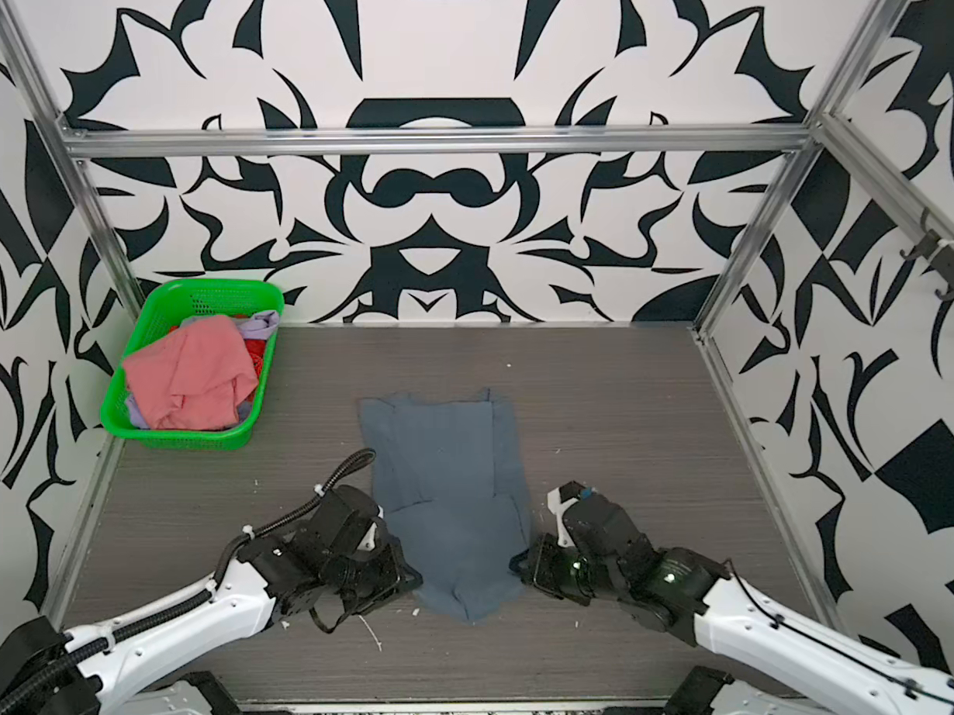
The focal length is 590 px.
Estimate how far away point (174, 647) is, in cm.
49.5
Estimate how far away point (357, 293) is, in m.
1.223
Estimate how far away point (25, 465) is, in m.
0.892
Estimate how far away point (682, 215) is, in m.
1.078
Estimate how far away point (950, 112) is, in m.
0.725
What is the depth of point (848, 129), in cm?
87.9
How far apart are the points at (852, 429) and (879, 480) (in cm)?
8.4
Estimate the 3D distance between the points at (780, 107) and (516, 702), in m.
0.989
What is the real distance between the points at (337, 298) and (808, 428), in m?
0.883
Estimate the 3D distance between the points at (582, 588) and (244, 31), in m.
0.878
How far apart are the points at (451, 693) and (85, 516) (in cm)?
68.1
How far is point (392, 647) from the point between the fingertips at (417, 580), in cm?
11.4
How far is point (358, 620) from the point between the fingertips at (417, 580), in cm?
12.3
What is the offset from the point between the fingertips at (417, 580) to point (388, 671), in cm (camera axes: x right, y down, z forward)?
-3.9, 12.8, 0.4
